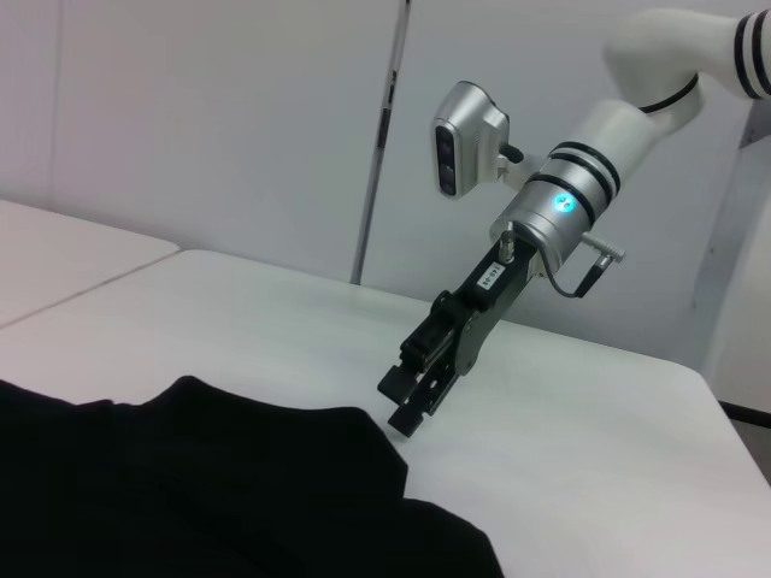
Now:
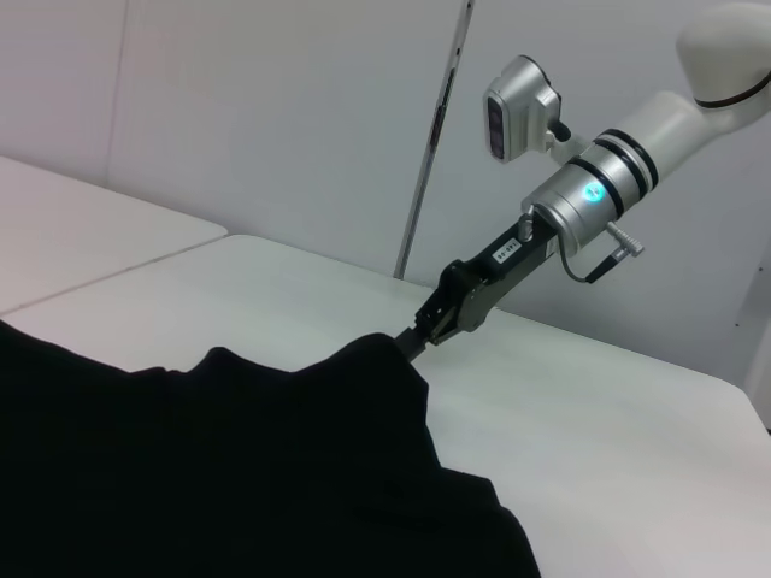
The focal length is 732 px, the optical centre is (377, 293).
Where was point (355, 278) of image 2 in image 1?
[312, 287]
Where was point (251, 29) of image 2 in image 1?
[188, 40]
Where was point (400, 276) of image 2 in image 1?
[357, 281]
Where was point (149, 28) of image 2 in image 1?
[84, 43]
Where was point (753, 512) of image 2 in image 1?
[716, 498]
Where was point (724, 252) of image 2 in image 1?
[675, 238]
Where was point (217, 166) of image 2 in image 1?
[163, 181]
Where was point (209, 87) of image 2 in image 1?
[149, 101]
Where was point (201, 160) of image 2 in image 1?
[147, 176]
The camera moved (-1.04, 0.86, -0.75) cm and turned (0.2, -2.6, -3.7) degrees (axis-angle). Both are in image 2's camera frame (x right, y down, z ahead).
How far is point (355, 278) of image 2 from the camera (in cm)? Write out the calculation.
In image 1: (312, 287)
Lens distortion: small
Corrected for the turn = (312, 287) rotated by (-0.2, 2.6, 3.7) degrees = (346, 286)
Shift in x = 346 - 355 = -9 px, too small to triangulate
Depth ≈ 81.4 cm
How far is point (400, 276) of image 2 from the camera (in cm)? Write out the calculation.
In image 1: (357, 281)
Lens distortion: small
Corrected for the turn = (357, 281) rotated by (-0.2, 2.6, 3.7) degrees = (391, 283)
Shift in x = 391 - 400 = -9 px, too small to triangulate
Depth ≈ 85.7 cm
